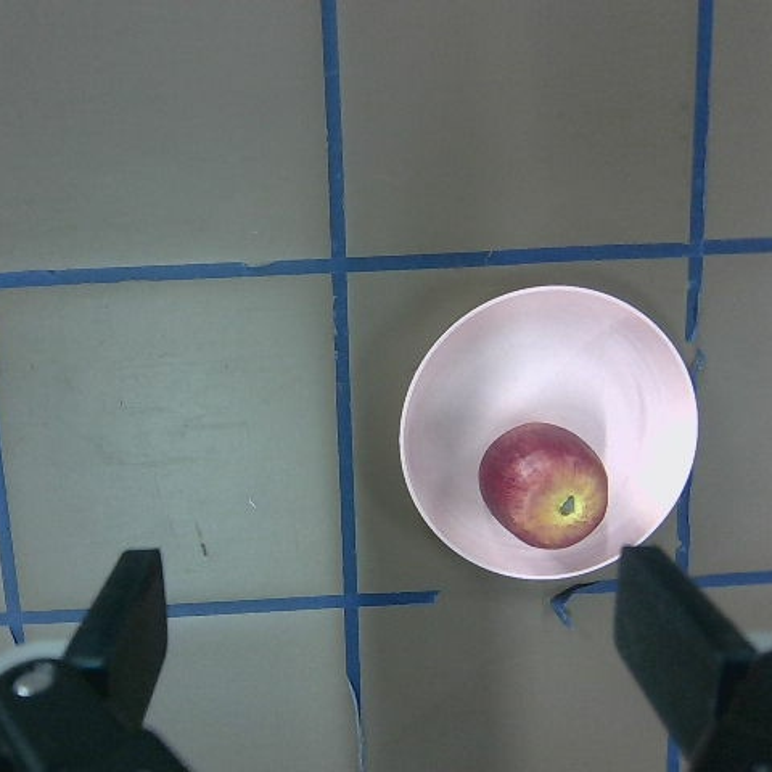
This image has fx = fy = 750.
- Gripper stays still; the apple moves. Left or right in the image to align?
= left
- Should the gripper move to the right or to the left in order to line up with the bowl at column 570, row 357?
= right
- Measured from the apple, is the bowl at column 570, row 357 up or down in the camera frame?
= up
